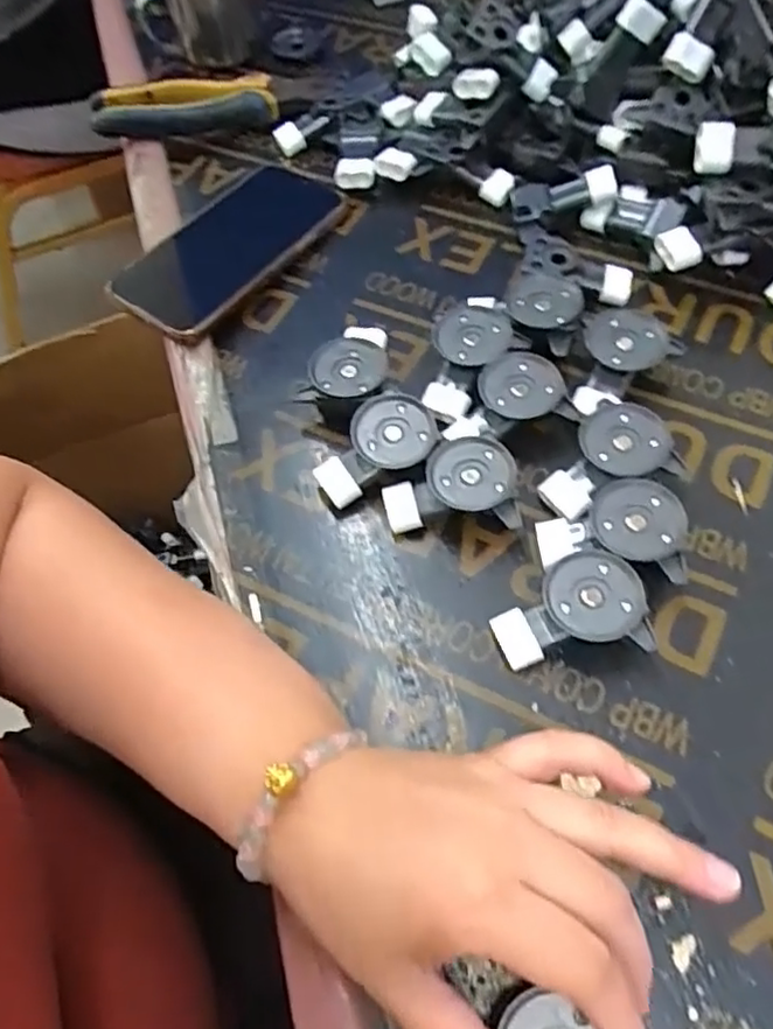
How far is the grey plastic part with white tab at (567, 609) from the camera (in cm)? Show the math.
Edges: (489, 623), (647, 599)
Actual size across the view ≈ 7.4 cm
Apparent size = sqrt((647 - 489)^2 + (623 - 599)^2) = 160 px
Focal length ≈ 730 px
Depth = focal length * actual size / apparent size = 730 * 7.4 / 160 = 33.8 cm
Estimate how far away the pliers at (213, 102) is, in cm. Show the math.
Edges: (91, 111), (336, 85)
Actual size across the view ≈ 18.3 cm
Apparent size = sqrt((336 - 91)^2 + (111 - 85)^2) = 246 px
Depth = focal length * actual size / apparent size = 730 * 18.3 / 246 = 54.3 cm
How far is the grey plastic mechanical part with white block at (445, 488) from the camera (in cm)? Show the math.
Edges: (381, 490), (517, 490)
Actual size across the view ≈ 7.0 cm
Apparent size = 517 - 381 = 136 px
Depth = focal length * actual size / apparent size = 730 * 7.0 / 136 = 37.6 cm
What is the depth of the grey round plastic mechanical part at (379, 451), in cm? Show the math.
Edges: (315, 480), (429, 411)
Actual size across the view ≈ 7.1 cm
Apparent size = sqrt((429 - 315)^2 + (480 - 411)^2) = 133 px
Depth = focal length * actual size / apparent size = 730 * 7.1 / 133 = 39.0 cm
